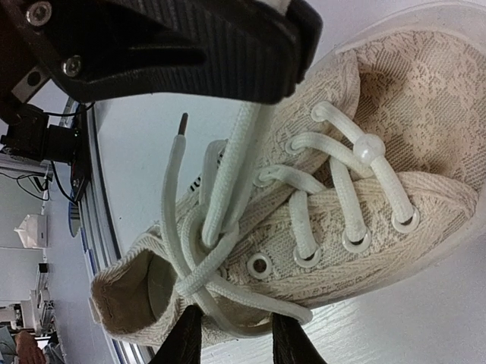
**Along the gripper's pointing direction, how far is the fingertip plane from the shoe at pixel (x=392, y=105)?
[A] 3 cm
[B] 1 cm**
A

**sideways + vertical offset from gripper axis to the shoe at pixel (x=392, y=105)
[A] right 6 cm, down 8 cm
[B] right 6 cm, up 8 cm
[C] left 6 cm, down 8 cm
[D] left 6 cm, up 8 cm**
B

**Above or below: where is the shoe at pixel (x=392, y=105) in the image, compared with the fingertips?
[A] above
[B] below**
A

